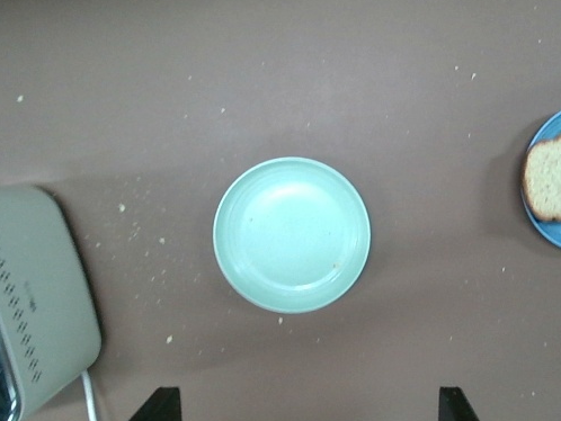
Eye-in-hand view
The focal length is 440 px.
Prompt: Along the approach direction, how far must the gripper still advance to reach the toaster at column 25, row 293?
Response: 0.273 m

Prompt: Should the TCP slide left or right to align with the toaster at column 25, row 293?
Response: left

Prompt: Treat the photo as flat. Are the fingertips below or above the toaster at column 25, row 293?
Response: below

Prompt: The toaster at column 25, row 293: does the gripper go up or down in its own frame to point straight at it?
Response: down

